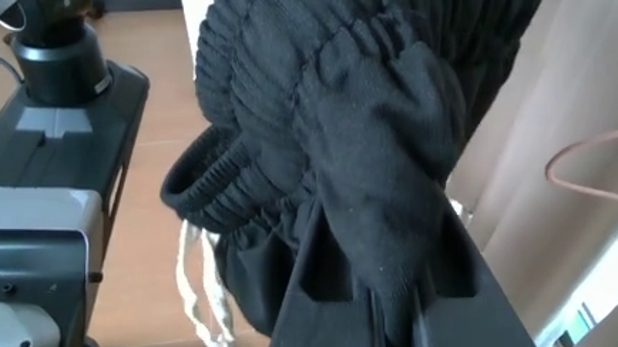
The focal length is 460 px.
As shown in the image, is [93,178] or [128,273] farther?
[128,273]

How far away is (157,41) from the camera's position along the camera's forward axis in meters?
2.116

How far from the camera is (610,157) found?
32.64 inches

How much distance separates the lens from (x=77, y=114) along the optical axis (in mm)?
508

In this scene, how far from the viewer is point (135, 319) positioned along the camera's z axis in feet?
3.993

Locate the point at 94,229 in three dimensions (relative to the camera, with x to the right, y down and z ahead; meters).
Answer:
(-0.198, 0.052, 0.441)

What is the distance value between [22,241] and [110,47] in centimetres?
186.0

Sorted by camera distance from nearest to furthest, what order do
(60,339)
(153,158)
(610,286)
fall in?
(60,339), (610,286), (153,158)

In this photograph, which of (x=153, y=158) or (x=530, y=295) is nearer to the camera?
(x=530, y=295)

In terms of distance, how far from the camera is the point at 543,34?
977 mm

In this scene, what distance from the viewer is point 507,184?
3.857 feet

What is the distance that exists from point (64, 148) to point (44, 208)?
78mm

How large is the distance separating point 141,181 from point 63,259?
3.788 ft

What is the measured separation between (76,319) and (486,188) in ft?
3.757

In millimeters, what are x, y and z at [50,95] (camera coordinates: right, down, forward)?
(-271, -82, 502)

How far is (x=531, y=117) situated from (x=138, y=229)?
44.29 inches

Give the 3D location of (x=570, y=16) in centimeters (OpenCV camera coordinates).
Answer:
(52.2, -31.5, 88.1)

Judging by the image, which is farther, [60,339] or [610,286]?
[610,286]

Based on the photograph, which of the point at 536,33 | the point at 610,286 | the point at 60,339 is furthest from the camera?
the point at 536,33

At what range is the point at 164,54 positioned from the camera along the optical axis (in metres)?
2.047

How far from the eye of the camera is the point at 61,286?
0.416m

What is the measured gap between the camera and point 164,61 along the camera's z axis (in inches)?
79.23

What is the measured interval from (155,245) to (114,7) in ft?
4.777
